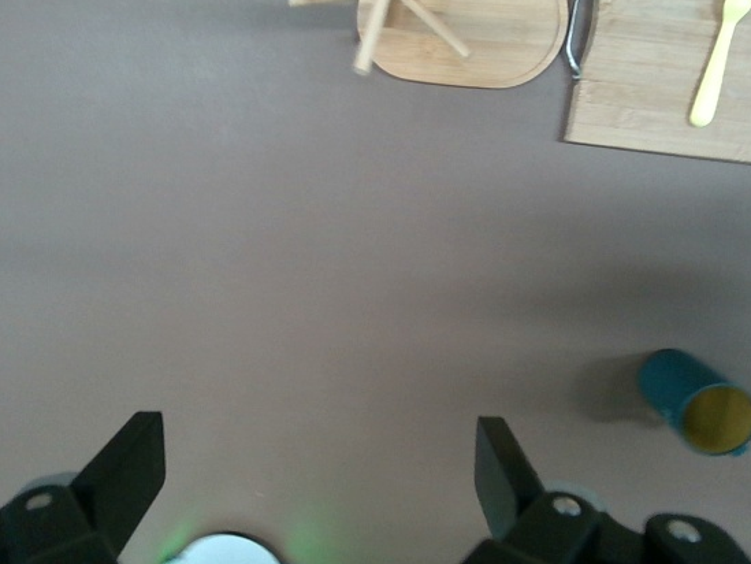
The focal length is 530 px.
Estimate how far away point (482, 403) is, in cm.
65.5
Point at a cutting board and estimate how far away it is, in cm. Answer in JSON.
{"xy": [653, 39], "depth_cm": 54.6}
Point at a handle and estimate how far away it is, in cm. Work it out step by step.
Position in the image: (710, 86)
Opposite edges: (697, 126), (732, 24)
Size in pixels = √((732 - 697)² + (126 - 24)²) = 108 px
True size ≈ 10.5 cm
Depth = focal length · true size / size in pixels = 530 · 10.5 / 108 = 51.5 cm
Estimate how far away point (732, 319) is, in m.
0.62
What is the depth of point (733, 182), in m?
0.59
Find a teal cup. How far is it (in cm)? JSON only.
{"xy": [713, 415], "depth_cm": 58.8}
